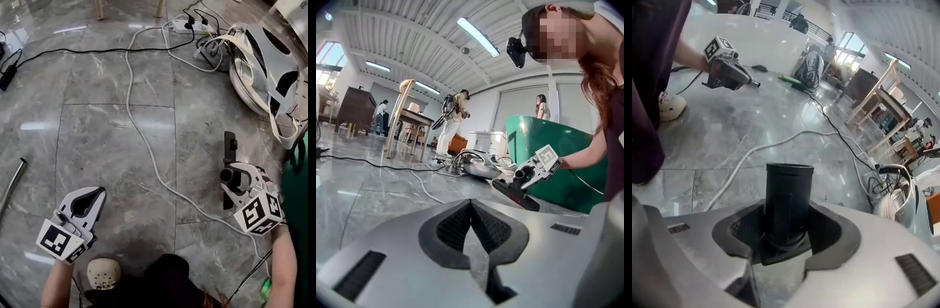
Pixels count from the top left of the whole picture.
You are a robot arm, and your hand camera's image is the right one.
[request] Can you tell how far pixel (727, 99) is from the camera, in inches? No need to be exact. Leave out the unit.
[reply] 14
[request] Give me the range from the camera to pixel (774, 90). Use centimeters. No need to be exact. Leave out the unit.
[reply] 58
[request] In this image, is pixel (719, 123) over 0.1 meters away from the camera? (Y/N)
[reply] Y.
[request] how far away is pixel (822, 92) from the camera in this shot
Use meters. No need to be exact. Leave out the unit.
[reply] 1.16
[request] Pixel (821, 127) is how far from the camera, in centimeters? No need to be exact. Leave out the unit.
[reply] 52
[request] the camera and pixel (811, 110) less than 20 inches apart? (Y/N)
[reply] N.
